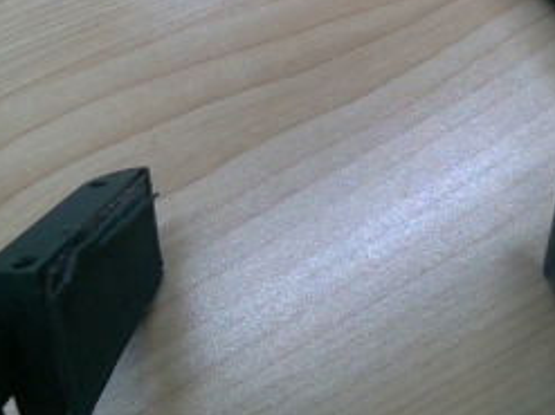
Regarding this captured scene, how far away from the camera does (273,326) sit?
10.1cm

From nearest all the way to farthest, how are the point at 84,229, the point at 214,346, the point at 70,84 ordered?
the point at 84,229 → the point at 214,346 → the point at 70,84

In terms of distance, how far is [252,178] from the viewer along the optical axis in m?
0.115

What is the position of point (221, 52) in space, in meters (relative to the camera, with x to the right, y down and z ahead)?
(-0.014, -0.041, 0.129)

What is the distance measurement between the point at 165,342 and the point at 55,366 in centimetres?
3.6

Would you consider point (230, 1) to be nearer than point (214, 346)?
No

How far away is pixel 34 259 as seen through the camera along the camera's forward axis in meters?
0.067

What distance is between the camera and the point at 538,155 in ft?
0.369

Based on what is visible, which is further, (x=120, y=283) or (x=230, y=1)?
(x=230, y=1)

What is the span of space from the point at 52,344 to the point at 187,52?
8.6 cm

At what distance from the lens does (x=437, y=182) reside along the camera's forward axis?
0.111 m

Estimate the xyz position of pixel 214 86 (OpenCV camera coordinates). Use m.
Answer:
(-0.016, -0.031, 0.125)

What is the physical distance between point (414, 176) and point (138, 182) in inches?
2.42

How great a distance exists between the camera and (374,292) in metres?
0.102

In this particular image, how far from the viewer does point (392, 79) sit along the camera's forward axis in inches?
4.85

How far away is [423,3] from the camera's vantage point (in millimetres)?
133

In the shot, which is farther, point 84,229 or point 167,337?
point 167,337

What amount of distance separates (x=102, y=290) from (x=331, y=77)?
77mm

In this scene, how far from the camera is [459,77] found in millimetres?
122

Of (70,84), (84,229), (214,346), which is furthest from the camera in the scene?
(70,84)

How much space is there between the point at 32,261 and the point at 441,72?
0.336 feet

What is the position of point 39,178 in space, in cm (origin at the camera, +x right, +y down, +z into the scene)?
(-5.5, -0.7, 11.8)

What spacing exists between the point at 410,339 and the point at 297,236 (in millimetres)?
32
